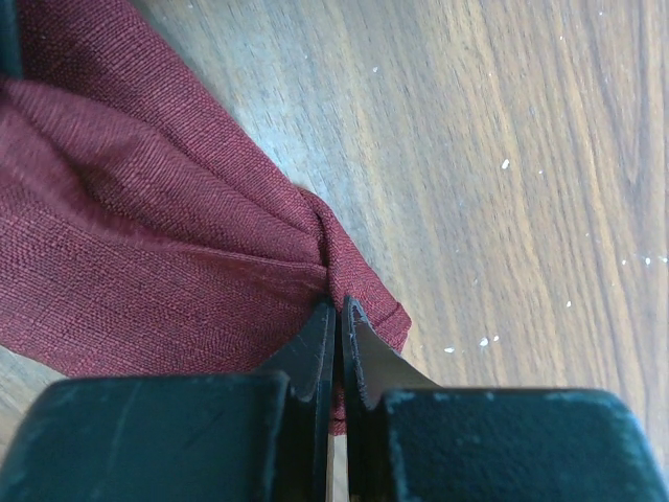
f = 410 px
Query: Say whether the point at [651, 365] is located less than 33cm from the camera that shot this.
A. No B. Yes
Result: B. Yes
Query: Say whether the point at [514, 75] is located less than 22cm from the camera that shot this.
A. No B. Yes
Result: B. Yes
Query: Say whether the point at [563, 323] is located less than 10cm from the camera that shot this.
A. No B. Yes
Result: A. No
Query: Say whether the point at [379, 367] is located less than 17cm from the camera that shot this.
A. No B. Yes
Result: B. Yes
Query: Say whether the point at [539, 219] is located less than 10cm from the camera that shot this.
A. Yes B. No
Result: B. No
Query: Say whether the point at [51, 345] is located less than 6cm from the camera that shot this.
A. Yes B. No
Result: B. No
